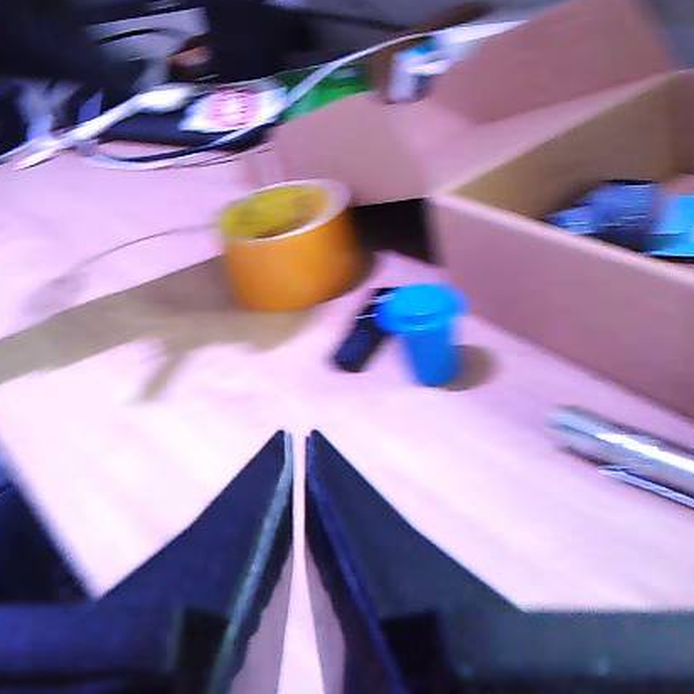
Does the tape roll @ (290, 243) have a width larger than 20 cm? nope
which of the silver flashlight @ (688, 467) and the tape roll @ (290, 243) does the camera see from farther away the tape roll
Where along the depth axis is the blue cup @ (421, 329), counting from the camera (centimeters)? 34.9 cm
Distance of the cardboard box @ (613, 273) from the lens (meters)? 0.309 m
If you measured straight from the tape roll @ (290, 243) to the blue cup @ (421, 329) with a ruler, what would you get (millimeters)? 120 mm
